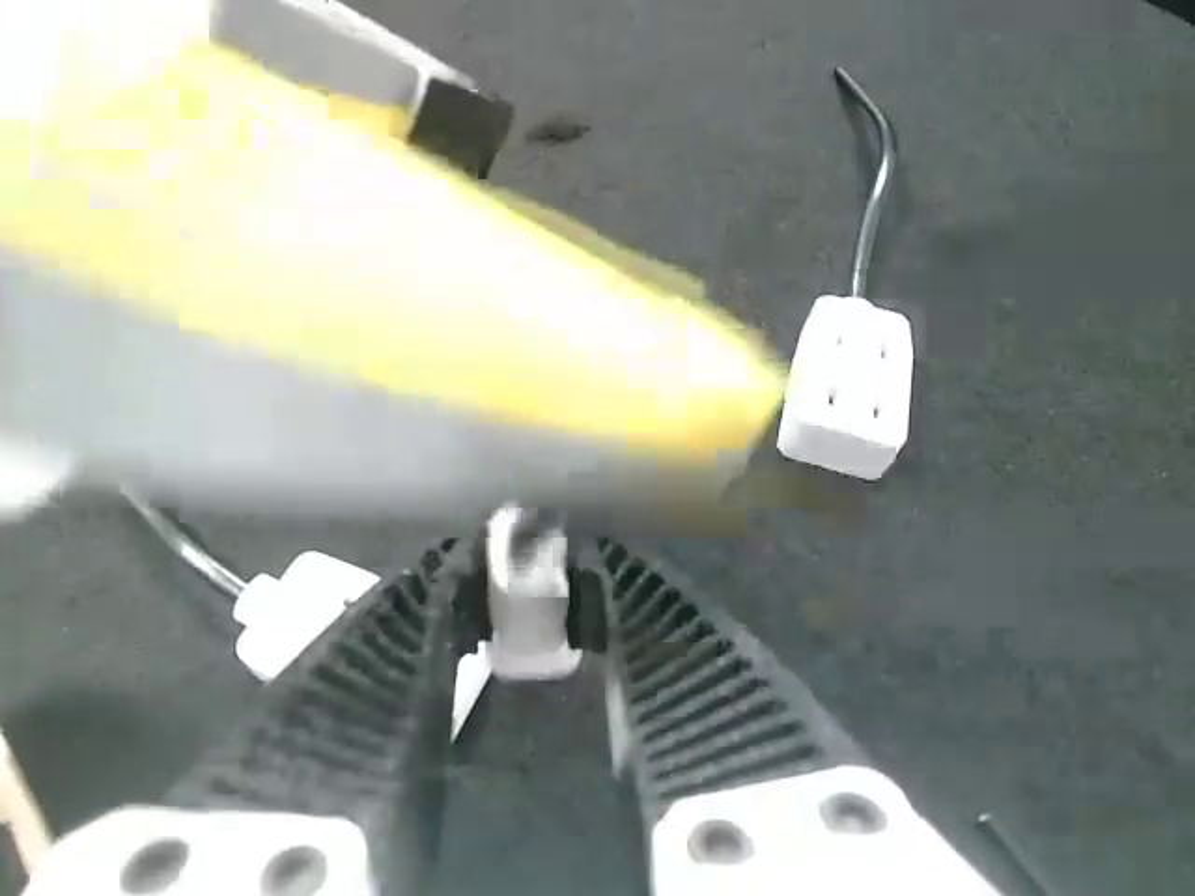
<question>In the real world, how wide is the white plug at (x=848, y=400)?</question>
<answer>3.2 centimetres</answer>
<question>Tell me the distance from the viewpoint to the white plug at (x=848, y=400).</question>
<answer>22.4 centimetres</answer>
